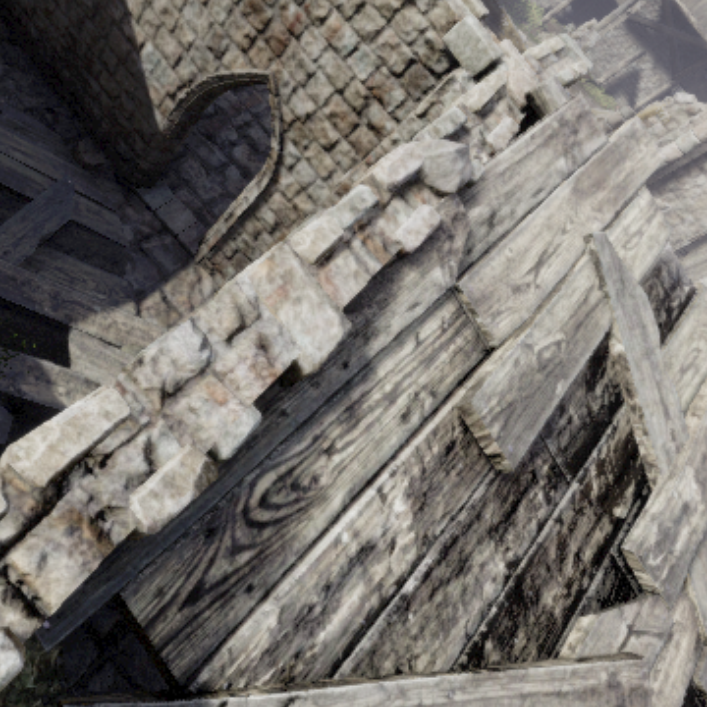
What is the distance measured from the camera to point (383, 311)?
196 inches

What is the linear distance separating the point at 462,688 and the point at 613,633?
1.73 m

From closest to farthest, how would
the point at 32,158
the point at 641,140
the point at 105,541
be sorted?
1. the point at 105,541
2. the point at 641,140
3. the point at 32,158

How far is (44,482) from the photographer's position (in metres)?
2.75

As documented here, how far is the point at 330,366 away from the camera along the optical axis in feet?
15.1

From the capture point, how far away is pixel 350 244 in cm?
464

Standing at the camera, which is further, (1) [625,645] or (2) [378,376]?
(1) [625,645]

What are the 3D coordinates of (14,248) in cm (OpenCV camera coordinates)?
(-544, -168, 938)

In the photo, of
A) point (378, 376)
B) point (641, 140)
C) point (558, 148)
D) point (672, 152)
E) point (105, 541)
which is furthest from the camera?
point (672, 152)

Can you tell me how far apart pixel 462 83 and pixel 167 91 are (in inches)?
210

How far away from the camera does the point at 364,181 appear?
499cm

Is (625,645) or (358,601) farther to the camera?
(625,645)

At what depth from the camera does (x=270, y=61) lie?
8909 millimetres

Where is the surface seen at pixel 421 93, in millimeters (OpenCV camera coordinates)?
(890, -3481, 8095)

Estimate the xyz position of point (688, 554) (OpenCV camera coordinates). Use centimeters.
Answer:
(303, 177, 659)

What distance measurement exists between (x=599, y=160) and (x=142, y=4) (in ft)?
24.4

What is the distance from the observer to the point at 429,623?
193 inches

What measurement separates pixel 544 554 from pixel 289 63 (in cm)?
711

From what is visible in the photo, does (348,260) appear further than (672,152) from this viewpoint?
No

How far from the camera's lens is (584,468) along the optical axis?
6211 millimetres

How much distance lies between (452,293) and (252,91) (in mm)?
12133

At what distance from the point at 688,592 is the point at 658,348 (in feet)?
7.48

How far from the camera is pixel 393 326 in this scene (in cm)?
502
